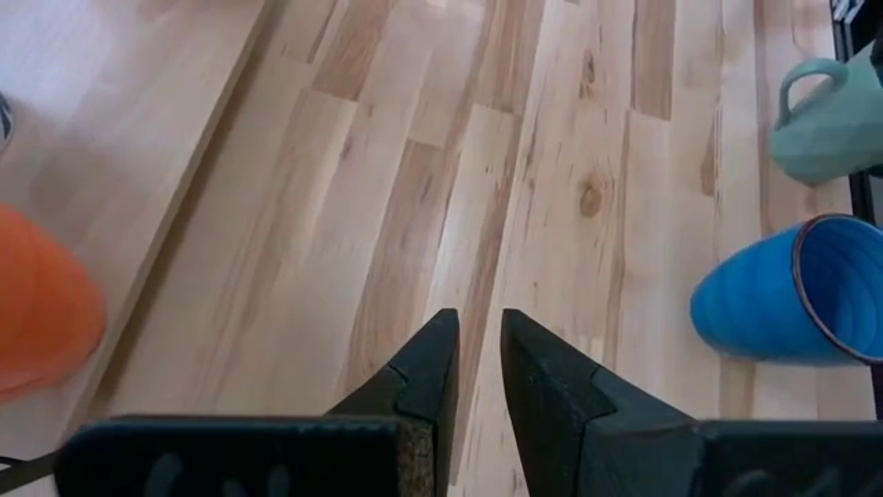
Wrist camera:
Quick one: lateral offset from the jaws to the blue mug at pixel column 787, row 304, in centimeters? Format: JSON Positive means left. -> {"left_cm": -18.2}
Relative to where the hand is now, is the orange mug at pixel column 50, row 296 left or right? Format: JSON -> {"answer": "left"}
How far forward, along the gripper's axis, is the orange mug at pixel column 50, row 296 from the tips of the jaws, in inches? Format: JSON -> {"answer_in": 2.5}
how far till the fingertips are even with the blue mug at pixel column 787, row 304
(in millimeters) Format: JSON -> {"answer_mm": 128}
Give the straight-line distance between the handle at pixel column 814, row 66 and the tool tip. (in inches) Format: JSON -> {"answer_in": 15.8}
